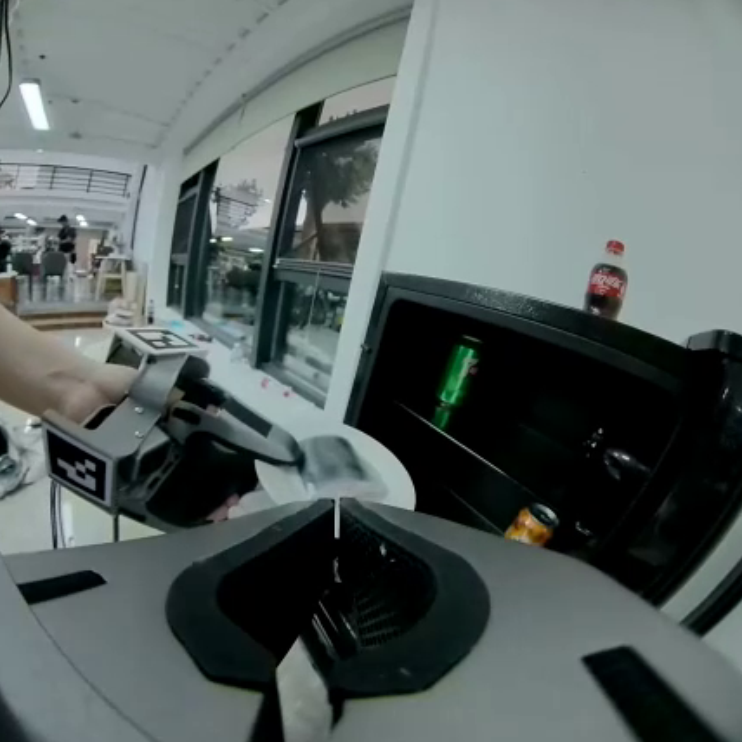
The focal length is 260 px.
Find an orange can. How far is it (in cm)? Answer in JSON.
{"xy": [534, 526], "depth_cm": 28.9}
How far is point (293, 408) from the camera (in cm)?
136.5
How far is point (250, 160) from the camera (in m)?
1.736
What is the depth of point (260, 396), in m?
1.437
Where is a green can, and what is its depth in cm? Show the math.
Position in the image: (465, 356)
Edge pixels: (448, 405), (472, 338)
Size in pixels = sqrt((472 - 448)^2 + (405 - 338)^2) = 71 px
Real size: about 11.3 cm
Distance from the camera = focal length * real size / size in pixels = 260 * 11.3 / 71 = 41.4 cm
